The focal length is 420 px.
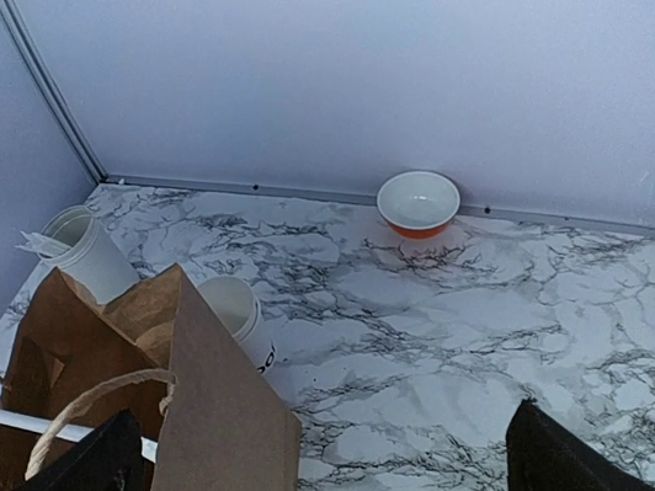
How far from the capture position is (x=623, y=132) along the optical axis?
1.510 feet

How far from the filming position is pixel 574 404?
1.348 ft

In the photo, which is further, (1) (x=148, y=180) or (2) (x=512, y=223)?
(1) (x=148, y=180)

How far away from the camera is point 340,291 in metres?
0.579

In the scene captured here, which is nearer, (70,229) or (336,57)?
(336,57)

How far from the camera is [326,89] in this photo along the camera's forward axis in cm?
57.4

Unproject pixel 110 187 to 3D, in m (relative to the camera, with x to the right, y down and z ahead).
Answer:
(-0.485, -0.125, 0.857)

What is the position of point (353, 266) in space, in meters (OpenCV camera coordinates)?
(0.038, 0.030, 0.603)

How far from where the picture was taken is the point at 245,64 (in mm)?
579

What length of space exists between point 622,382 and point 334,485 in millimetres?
358

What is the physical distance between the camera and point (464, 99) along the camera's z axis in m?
0.516

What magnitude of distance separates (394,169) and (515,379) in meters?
0.359

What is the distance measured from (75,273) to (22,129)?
0.432 m

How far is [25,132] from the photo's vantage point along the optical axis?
2.336 ft

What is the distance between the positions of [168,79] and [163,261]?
0.308 m

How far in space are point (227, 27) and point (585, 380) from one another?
66.2cm

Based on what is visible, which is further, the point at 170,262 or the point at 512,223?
the point at 170,262

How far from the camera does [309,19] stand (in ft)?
1.629

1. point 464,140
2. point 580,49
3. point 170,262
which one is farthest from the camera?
point 170,262

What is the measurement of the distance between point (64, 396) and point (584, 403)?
1.668 feet

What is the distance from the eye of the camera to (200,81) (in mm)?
630

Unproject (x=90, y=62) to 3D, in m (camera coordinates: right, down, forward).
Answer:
(-0.443, -0.338, 0.656)

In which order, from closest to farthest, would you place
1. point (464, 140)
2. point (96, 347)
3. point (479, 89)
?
1. point (96, 347)
2. point (479, 89)
3. point (464, 140)
